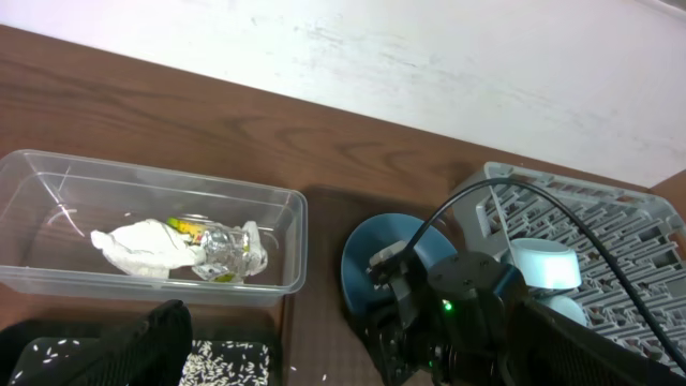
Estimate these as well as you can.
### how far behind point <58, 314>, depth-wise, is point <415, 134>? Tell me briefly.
36.1 cm, approximately.

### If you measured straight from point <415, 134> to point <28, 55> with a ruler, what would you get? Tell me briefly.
Approximately 67.6 cm.

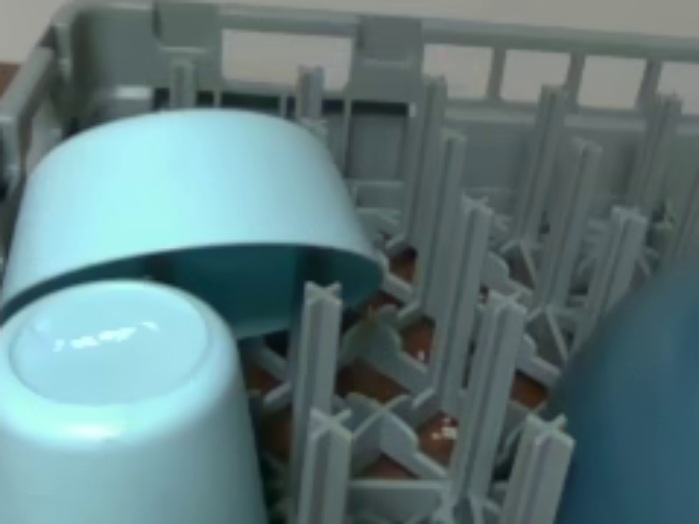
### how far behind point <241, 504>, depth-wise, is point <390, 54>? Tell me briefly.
22.6 cm, approximately.

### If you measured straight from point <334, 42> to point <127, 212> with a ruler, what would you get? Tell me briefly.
Approximately 22.2 cm.

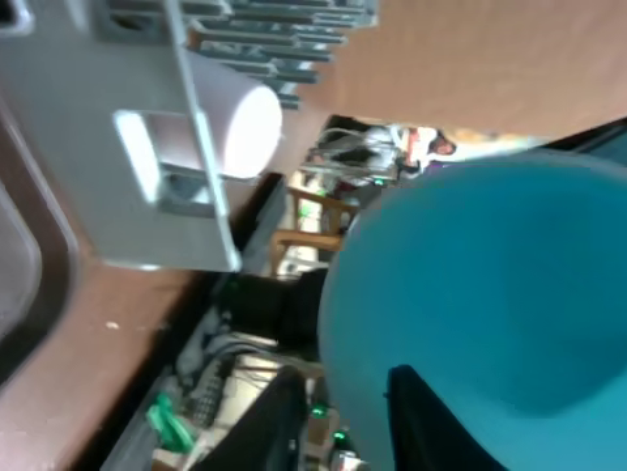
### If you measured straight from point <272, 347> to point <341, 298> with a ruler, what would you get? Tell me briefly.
Approximately 33.9 cm.

